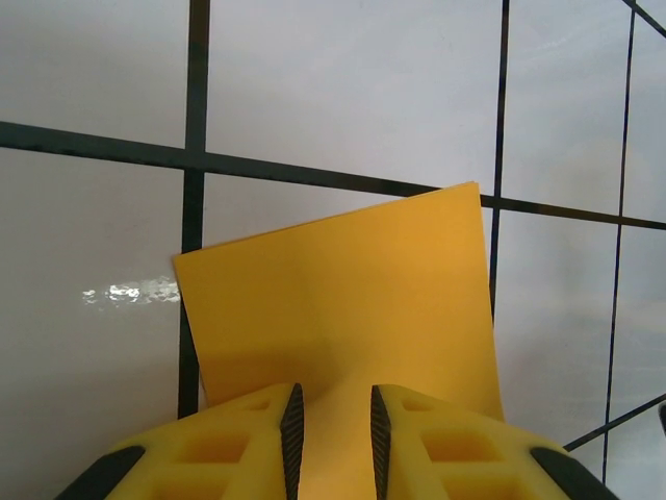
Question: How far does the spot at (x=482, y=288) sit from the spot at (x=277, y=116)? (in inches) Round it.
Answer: 3

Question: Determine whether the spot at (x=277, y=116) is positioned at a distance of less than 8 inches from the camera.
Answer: Yes

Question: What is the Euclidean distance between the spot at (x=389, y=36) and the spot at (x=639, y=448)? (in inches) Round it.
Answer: 10

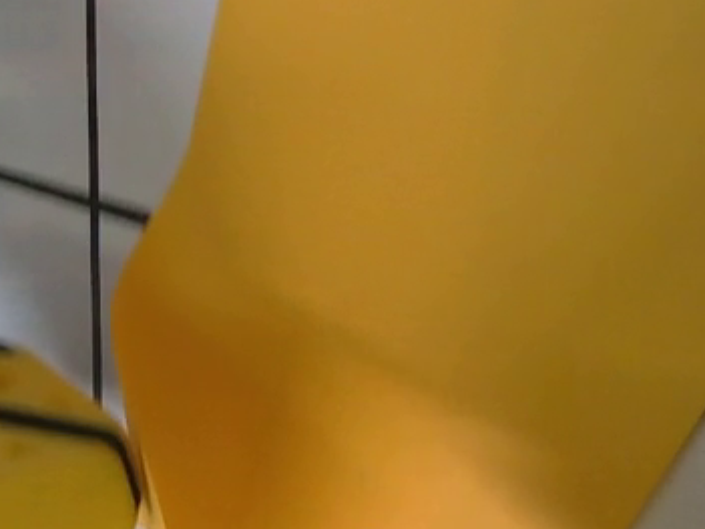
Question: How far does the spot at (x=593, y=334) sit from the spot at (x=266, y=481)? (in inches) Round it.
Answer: 3

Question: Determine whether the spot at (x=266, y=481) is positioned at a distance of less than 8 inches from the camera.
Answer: Yes

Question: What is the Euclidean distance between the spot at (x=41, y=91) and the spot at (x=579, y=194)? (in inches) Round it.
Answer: 5

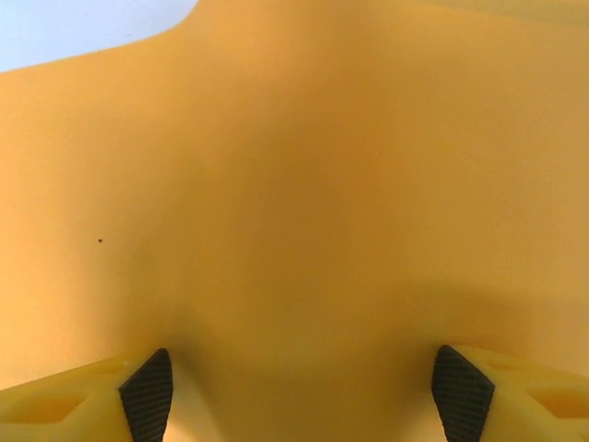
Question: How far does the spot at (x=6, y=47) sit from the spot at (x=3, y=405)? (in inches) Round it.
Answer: 3

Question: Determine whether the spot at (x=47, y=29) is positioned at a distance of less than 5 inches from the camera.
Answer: Yes

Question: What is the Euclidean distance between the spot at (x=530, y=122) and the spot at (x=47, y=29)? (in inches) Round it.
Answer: 4

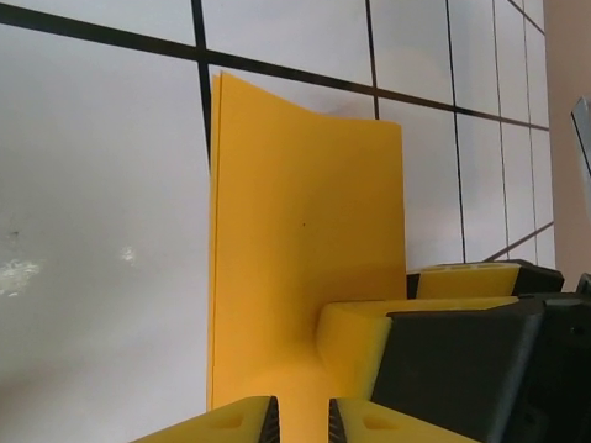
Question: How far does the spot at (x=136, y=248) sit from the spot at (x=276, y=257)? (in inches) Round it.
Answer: 2

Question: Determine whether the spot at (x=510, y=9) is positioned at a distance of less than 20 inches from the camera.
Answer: Yes

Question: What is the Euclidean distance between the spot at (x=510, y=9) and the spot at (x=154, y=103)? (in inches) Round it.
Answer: 15

